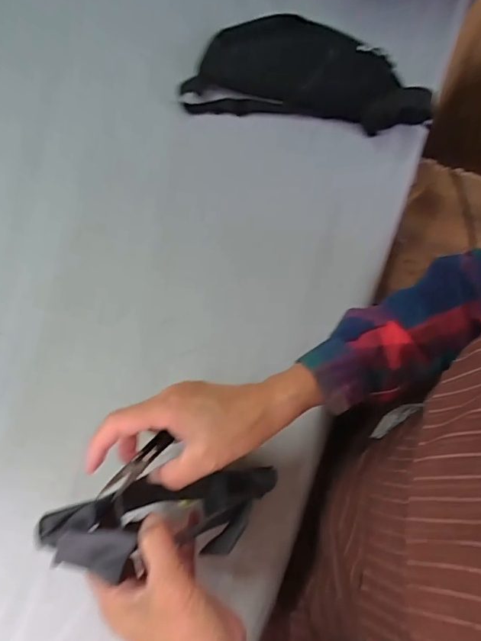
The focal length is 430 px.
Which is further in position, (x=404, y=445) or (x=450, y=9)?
(x=450, y=9)

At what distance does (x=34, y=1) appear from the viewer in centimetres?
87.8

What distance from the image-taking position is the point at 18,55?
1.030m

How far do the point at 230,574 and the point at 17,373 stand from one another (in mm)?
278

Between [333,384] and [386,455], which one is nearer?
[333,384]

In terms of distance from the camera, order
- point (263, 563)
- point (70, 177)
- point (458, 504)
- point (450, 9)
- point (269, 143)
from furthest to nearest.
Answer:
point (70, 177)
point (450, 9)
point (269, 143)
point (263, 563)
point (458, 504)

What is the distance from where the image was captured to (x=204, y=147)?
649 mm

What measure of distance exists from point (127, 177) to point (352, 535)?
0.881 m

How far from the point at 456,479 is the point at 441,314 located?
0.162 meters

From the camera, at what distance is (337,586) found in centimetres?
34.9

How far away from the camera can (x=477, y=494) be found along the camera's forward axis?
0.697 feet

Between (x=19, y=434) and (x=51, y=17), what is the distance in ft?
2.919

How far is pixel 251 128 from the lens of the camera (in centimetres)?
61.1

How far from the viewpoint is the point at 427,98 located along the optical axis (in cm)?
57.8

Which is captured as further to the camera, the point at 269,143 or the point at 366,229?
the point at 366,229

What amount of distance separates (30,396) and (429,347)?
0.371 metres

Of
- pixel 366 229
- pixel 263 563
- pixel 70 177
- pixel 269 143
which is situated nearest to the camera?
pixel 263 563

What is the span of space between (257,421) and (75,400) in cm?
22.8

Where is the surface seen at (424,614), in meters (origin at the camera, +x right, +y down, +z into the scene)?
(0.095, 0.152, 0.214)

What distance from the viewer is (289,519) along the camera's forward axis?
37.9 centimetres

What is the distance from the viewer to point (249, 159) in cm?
65.4

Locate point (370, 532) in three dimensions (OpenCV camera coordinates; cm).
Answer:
(10.3, 16.8, 33.2)

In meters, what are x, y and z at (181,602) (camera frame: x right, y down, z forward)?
(-0.036, 0.169, 0.247)
